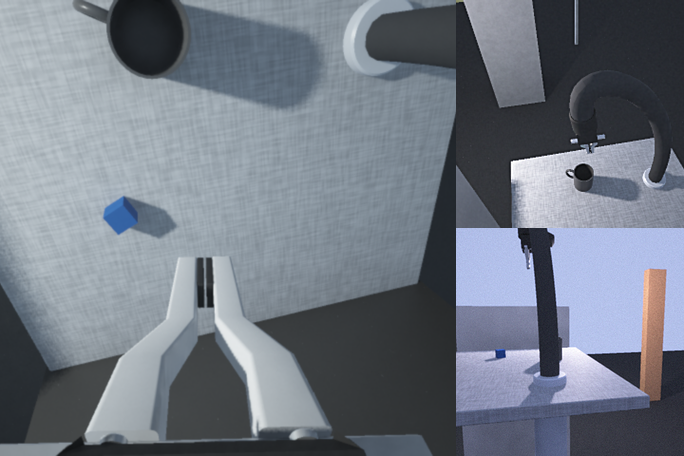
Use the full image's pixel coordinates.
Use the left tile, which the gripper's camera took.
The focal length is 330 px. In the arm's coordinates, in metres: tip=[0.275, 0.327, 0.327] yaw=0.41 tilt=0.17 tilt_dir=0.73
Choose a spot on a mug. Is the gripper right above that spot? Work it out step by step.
Mug: pixel (145, 33)
Spot straight below the gripper: (157, 113)
Gap right in the picture: about -0.008 m
Gap up in the picture: about 0.090 m
Picture right, in the arm's axes = (cos(yaw), sin(yaw)) = (cos(0.41), sin(0.41)) = (0.917, 0.399)
Picture up, in the arm's axes = (-sin(yaw), cos(yaw)) = (-0.399, 0.917)
Move = gap right * picture right + gap up * picture up = -0.008 * (0.917, 0.399) + 0.090 * (-0.399, 0.917) = (-0.043, 0.079) m
Goal = tip + move = (0.275, 0.327) + (-0.043, 0.079) = (0.232, 0.406) m
Distance to move = sqrt((-0.043)^2 + 0.079^2) = 0.090 m
Lined up (within 0.02 m)? 0.090 >= 0.02, so no
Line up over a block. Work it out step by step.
Block: pixel (121, 215)
Spot straight below the gripper: (157, 113)
Gap right in the picture: about -0.063 m
Gap up in the picture: about -0.125 m
Picture right, in the arm's axes = (cos(yaw), sin(yaw)) = (cos(0.41), sin(0.41)) = (0.917, 0.399)
Picture up, in the arm's axes = (-sin(yaw), cos(yaw)) = (-0.399, 0.917)
Move = gap right * picture right + gap up * picture up = -0.063 * (0.917, 0.399) + (-0.125) * (-0.399, 0.917) = (-0.008, -0.140) m
Goal = tip + move = (0.275, 0.327) + (-0.008, -0.140) = (0.267, 0.187) m
Distance to move = sqrt((-0.008)^2 + (-0.140)^2) = 0.140 m
Lined up already (within 0.02 m)? 0.140 >= 0.02, so no
